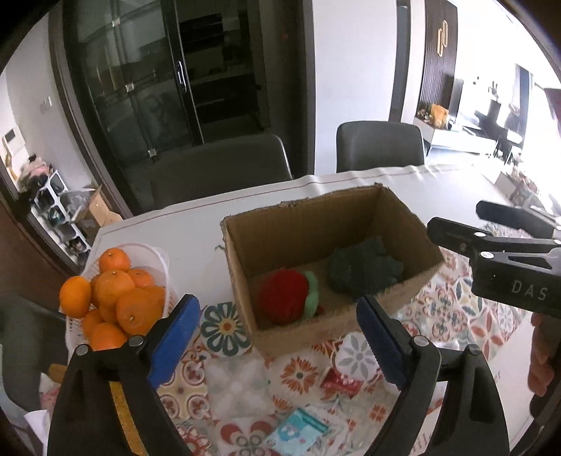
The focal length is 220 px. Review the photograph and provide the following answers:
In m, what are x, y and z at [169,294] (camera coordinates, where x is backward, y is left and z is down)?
(-0.278, 0.158, 0.081)

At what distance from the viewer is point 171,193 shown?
0.51m

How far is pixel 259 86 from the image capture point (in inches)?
46.20

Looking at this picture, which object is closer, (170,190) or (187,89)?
(170,190)

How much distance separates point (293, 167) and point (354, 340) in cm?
161.6

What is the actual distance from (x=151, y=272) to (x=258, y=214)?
0.26m

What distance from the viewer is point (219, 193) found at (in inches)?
21.18

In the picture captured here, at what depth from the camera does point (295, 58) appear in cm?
103.1

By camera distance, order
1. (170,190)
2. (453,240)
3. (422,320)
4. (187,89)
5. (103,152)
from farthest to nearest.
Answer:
(103,152)
(187,89)
(170,190)
(422,320)
(453,240)

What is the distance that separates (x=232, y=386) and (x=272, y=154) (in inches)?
19.68

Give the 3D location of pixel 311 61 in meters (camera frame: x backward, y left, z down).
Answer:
(-0.906, -0.190, -1.000)

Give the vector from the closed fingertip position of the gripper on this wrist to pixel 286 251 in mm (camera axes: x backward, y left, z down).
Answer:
(-195, -13, -16)

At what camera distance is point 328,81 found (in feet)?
3.33

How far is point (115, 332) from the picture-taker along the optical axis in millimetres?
206

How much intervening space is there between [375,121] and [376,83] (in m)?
0.87

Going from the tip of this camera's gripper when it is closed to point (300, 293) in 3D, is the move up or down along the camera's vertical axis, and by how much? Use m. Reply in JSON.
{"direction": "down", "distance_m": 0.037}

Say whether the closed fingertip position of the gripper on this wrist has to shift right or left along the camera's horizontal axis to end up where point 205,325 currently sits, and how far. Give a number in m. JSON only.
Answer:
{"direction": "left", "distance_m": 0.119}

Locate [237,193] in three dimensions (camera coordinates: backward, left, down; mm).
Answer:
(-528, 101, -113)

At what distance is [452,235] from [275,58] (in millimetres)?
1484

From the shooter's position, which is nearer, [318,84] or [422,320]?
[422,320]

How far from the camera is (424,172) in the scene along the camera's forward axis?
1.836 feet

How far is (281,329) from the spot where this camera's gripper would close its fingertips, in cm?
5.4

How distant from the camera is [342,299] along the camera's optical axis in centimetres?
32.7

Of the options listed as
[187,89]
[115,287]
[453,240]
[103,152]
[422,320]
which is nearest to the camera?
[453,240]

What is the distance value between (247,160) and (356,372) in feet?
1.65

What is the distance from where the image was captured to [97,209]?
44.54 inches

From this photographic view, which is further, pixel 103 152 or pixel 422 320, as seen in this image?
pixel 103 152
